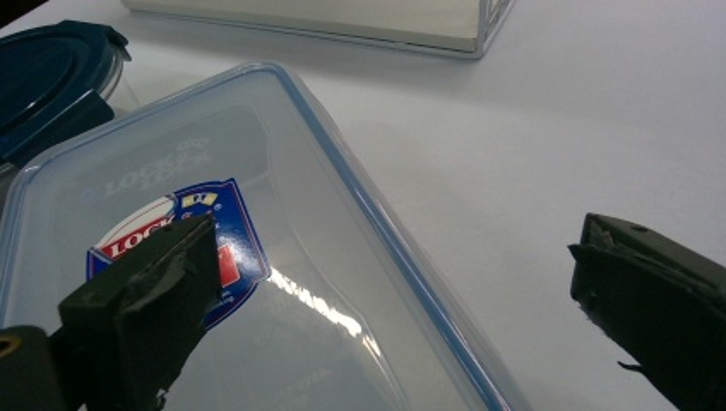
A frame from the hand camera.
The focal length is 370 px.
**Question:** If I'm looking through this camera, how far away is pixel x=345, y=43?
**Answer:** Approx. 29.6 centimetres

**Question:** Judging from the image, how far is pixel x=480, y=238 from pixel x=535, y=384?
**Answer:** Approx. 6.5 centimetres

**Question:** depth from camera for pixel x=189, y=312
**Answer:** Approx. 7.2 centimetres

